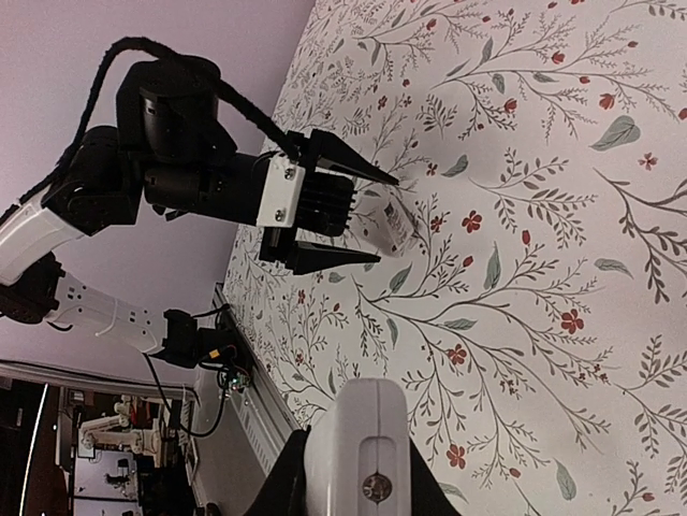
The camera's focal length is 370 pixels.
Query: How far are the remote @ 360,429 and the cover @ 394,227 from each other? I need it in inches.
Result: 10.8 in
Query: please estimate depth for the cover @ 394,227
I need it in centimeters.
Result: 32.8 cm
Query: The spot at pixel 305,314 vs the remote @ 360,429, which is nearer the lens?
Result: The remote @ 360,429
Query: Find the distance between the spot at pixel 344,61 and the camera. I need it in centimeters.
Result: 48.0 cm
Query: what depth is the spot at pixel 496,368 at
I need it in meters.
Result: 0.216 m
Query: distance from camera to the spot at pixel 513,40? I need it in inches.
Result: 9.4 in
